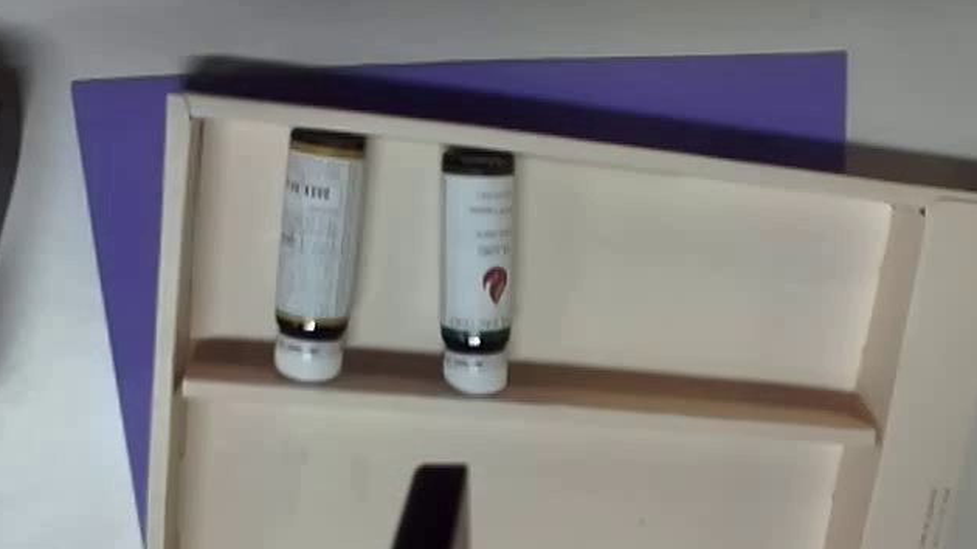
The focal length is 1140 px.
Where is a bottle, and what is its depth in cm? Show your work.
Position in the image: (323, 155)
Endpoints: (307, 380), (329, 131)
Size in the image = sqrt((329 - 307)^2 + (380 - 131)^2) = 250 px
Actual size ≈ 8.5 cm
Distance = focal length * actual size / size in the image = 1140 * 8.5 / 250 = 38.8 cm
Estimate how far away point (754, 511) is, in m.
0.456
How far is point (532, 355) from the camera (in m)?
0.421
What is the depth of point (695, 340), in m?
0.431
